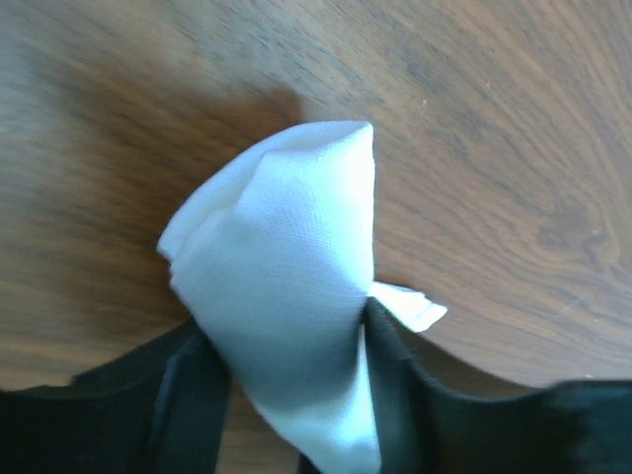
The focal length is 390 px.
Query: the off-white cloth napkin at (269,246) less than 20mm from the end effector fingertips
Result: No.
